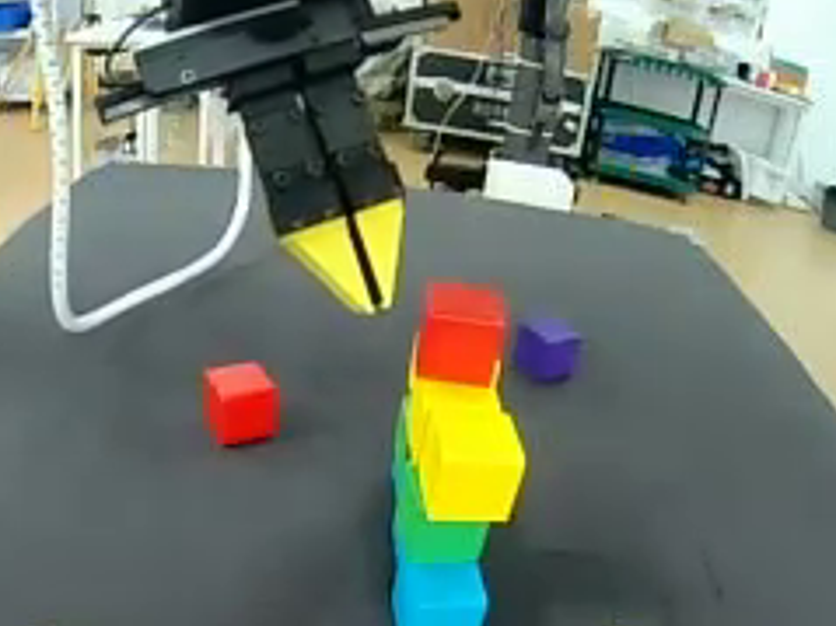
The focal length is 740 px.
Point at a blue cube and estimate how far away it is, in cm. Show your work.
Pixel: (442, 606)
Edge pixels: (393, 606), (484, 606)
Apparent size = 484 - 393 = 91 px
True size: about 3.5 cm
Distance from the camera = focal length * true size / apparent size = 740 * 3.5 / 91 = 28.5 cm
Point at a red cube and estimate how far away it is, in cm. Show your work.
Pixel: (463, 319)
Edge pixels: (454, 383), (469, 290)
Apparent size = sqrt((469 - 454)^2 + (383 - 290)^2) = 94 px
True size: about 3.7 cm
Distance from the camera = focal length * true size / apparent size = 740 * 3.7 / 94 = 29.1 cm
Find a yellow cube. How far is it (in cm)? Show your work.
Pixel: (470, 466)
Edge pixels: (472, 403), (472, 519)
Apparent size = 519 - 403 = 116 px
True size: about 4.2 cm
Distance from the camera = focal length * true size / apparent size = 740 * 4.2 / 116 = 26.8 cm
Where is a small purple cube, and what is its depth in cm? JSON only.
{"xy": [550, 347], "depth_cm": 46.0}
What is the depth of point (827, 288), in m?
2.922
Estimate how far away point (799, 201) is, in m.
4.202
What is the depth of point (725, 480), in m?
0.400
